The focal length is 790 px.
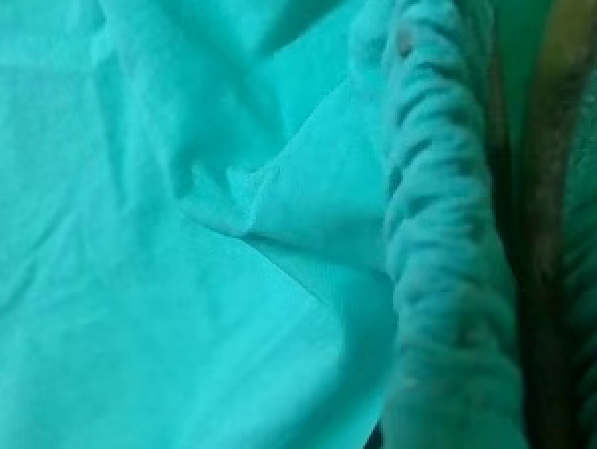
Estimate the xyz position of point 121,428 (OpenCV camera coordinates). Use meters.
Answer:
(-0.036, 0.042, 0.166)

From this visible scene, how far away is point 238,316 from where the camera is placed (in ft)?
0.51

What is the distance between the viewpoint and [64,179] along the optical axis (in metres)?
0.19

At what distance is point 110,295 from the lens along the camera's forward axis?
0.580ft

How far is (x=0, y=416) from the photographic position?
0.594 ft

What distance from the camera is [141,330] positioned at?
17.1 cm

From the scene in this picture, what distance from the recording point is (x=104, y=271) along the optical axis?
0.584 ft

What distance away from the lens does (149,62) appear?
6.41 inches

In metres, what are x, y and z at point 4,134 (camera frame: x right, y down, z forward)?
(-0.070, -0.022, 0.204)

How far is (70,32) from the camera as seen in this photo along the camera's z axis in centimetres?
19.7

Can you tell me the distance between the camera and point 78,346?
178 millimetres

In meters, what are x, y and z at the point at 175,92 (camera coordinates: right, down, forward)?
(-0.024, -0.026, 0.161)
